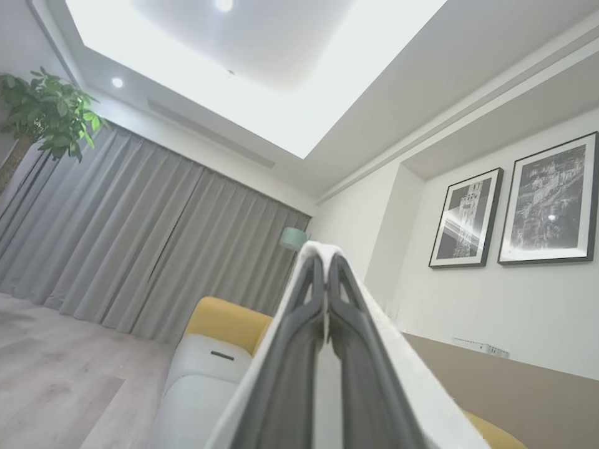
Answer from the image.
Question: From where this photo was taken, how far away is the point at (28, 338), in meters?
Answer: about 2.11 m

Question: Quick one: depth of the point at (544, 257), in meters?
Answer: about 1.25 m

Question: Between the point at (359, 260) and the point at (230, 75), which is nearer the lens?
Answer: the point at (359, 260)

Question: Determine whether the point at (22, 41) or the point at (167, 93) is closer to the camera.
Answer: the point at (22, 41)

Question: quick q: the point at (6, 108) under 2 m from the cam?
Answer: no

